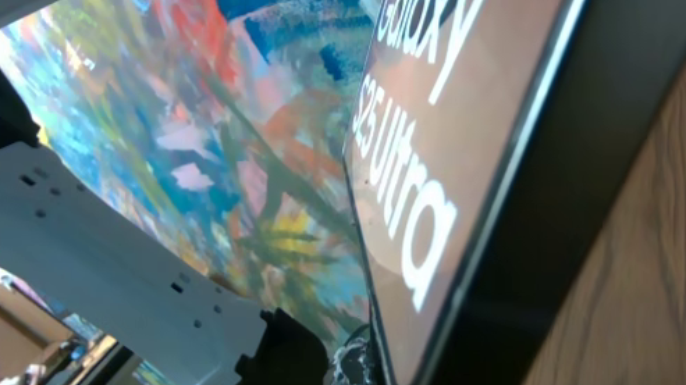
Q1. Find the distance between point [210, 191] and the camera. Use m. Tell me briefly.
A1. From where the picture was taken, point [210, 191] is about 1.283 meters away.

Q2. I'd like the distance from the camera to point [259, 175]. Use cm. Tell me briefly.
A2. The distance from the camera to point [259, 175] is 114.0 centimeters.

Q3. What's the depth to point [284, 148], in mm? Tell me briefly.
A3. Point [284, 148] appears at a camera distance of 1037 millimeters.

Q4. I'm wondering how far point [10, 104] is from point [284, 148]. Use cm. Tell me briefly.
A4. The 3D distance between point [284, 148] and point [10, 104] comes to 74.8 centimeters.

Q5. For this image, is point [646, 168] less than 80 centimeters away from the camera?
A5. Yes

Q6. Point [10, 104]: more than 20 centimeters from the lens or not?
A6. Yes

